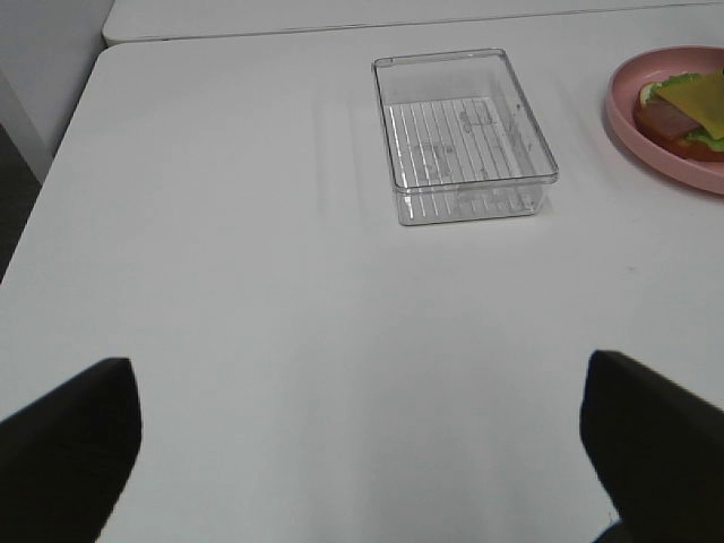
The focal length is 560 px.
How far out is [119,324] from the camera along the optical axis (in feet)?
1.39

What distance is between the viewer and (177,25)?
27.65 inches

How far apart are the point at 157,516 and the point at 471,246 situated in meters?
0.30

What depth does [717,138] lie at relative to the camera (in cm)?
48.9

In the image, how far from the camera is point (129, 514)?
1.106 ft

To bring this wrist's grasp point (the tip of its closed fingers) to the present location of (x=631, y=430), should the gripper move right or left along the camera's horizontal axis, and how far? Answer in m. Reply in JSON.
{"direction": "right", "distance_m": 0.050}

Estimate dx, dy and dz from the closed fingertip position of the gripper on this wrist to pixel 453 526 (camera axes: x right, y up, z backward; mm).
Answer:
(54, -131, -207)

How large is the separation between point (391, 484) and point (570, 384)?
0.14 m

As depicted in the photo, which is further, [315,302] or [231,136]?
[231,136]

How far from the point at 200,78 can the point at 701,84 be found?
20.10 inches

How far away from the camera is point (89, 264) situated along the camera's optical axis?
1.519 ft

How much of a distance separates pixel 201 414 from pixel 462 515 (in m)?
0.18

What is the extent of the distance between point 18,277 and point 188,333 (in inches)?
6.23

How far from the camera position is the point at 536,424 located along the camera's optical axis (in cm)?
36.6

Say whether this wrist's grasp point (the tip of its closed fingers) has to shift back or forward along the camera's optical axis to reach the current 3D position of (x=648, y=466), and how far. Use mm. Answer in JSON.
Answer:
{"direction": "back", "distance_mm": 23}

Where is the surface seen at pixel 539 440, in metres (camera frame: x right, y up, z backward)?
(0.114, -0.124, -0.359)

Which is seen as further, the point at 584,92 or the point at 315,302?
the point at 584,92

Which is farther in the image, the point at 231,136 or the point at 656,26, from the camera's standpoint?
the point at 656,26

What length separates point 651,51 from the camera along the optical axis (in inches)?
23.02

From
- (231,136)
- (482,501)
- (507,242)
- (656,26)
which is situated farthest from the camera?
(656,26)

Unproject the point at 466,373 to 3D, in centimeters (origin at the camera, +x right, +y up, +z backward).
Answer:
(7.4, -8.9, -39.0)

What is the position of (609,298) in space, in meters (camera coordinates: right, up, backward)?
(0.190, -0.039, -0.428)

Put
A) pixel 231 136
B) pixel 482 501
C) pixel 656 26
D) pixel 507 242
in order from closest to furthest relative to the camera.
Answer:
pixel 482 501 → pixel 507 242 → pixel 231 136 → pixel 656 26

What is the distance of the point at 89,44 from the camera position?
2.179 ft

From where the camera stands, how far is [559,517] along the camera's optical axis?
12.98 inches

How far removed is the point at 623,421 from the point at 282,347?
323 mm

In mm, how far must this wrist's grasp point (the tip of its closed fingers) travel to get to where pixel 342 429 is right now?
261
